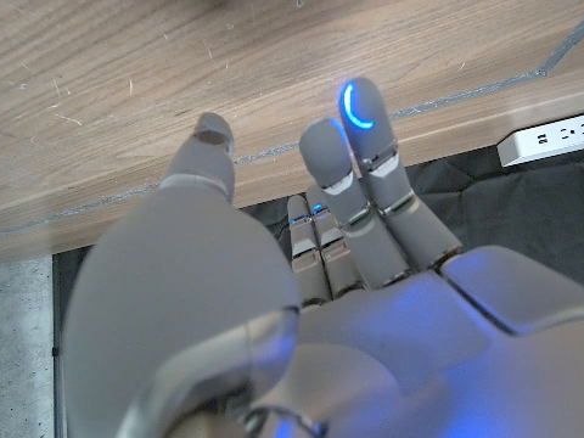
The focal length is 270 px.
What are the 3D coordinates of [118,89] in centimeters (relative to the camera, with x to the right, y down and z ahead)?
(-12.8, -8.8, 21.6)

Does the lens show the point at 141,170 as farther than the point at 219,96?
Yes

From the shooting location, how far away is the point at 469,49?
225 millimetres

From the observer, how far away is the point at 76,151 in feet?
0.964

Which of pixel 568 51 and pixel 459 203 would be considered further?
pixel 459 203

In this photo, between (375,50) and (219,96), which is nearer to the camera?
(375,50)

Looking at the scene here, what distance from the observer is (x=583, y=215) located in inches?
19.08

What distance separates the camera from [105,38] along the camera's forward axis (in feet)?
0.564

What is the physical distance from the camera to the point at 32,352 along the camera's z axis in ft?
2.838

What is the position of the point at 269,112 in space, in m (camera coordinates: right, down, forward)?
(-0.021, -0.097, 0.276)

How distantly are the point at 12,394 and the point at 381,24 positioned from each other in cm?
119.1

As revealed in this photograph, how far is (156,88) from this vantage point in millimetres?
220

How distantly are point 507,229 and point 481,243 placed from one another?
5.9 cm

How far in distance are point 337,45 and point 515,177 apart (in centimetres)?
53.9

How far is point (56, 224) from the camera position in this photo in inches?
21.58

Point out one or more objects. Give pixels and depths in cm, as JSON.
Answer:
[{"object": "strip", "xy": [552, 132], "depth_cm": 42.7}]

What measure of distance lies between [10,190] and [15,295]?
28.10 inches

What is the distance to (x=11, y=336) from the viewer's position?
2.723ft
